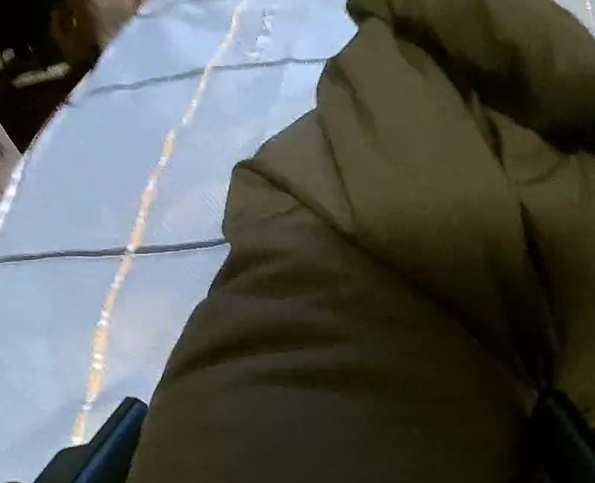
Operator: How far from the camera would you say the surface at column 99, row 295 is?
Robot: 20.8 cm
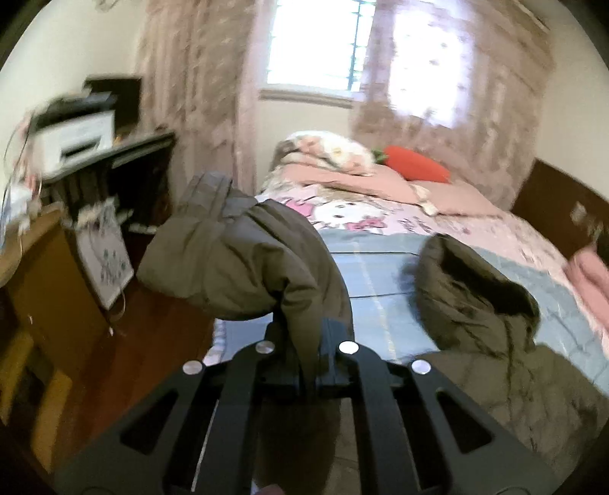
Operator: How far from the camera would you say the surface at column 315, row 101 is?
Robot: 119.1 cm
